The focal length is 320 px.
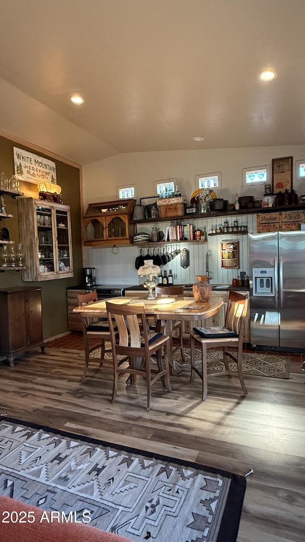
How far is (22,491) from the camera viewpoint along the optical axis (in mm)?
1842

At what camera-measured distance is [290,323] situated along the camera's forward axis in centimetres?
427

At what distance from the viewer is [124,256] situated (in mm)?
5973

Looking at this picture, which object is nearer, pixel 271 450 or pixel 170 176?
pixel 271 450

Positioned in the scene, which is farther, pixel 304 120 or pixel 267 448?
pixel 304 120

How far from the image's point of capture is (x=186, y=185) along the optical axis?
17.9ft

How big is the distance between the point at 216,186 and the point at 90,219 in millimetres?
2324

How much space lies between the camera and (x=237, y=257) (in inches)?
201

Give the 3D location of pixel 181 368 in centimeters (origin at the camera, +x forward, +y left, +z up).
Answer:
(379, -34, -116)

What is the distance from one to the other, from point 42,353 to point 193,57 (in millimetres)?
4026

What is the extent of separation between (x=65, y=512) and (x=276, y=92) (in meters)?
3.67

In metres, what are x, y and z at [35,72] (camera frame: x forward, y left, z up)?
(3.18, 1.16, 1.98)

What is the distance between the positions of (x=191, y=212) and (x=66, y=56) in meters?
2.89

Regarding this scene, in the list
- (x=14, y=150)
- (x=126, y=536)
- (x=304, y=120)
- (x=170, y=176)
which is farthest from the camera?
(x=170, y=176)

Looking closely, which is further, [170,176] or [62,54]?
[170,176]

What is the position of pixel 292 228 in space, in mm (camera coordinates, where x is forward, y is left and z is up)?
(4355, -1916, 582)

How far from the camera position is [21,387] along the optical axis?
335 cm

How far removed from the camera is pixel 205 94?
10.6ft

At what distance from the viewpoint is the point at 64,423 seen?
2.59 metres

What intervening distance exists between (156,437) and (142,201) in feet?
13.9

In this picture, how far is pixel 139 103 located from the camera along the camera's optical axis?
11.9 ft

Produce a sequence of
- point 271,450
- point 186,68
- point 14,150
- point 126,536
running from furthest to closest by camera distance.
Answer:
point 14,150 > point 186,68 > point 271,450 > point 126,536

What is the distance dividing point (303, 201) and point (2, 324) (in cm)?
434
